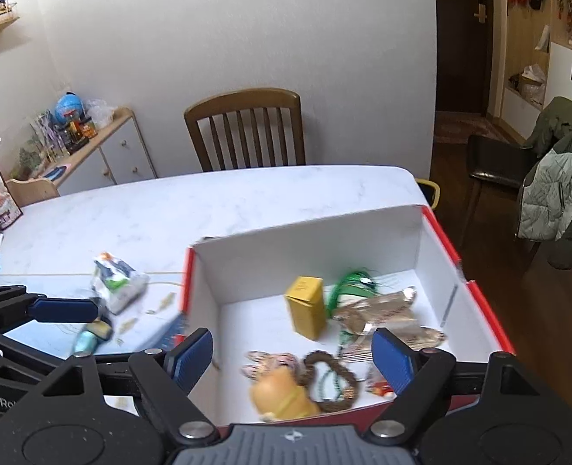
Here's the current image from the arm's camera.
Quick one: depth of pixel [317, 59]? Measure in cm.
~112.5 cm

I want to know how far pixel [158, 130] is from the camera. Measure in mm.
~1350 mm

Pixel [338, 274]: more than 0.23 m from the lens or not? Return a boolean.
true

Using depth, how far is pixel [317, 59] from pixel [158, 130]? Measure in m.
~0.756 m

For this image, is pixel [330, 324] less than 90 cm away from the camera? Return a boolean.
true

